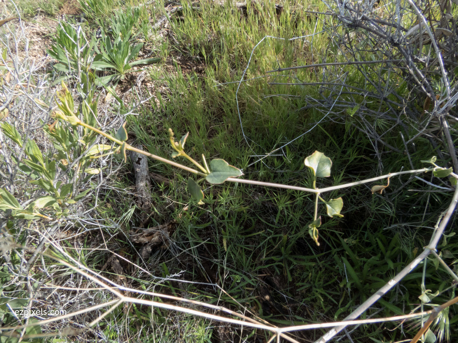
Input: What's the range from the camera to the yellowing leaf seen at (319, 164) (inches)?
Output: About 10.0 in.
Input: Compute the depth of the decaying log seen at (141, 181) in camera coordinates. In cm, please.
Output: 48.2 cm.
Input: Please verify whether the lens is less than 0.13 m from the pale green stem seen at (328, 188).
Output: no
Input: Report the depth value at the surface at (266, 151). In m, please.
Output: Its depth is about 0.477 m.
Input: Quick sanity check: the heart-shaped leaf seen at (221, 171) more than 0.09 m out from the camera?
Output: yes
